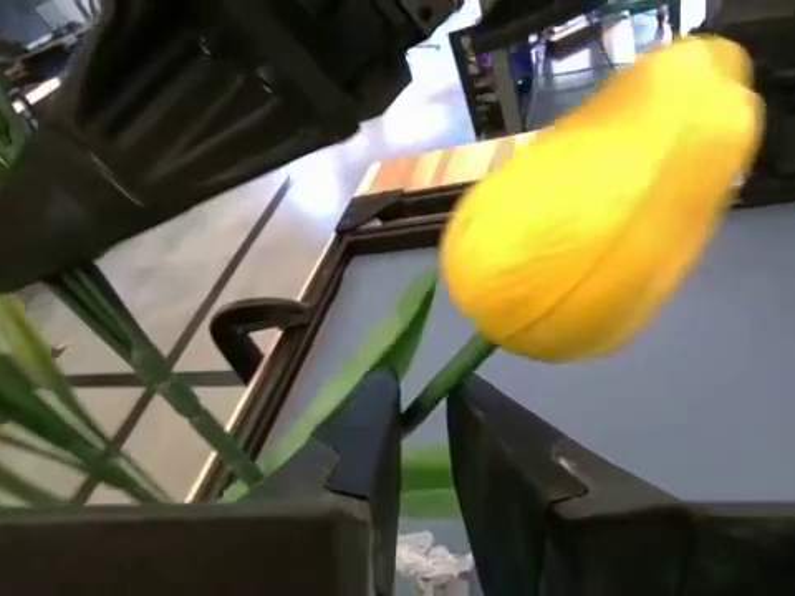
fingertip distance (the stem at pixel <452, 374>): 1.3 centimeters
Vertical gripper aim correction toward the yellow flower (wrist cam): up
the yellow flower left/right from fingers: right by 2.0 centimeters
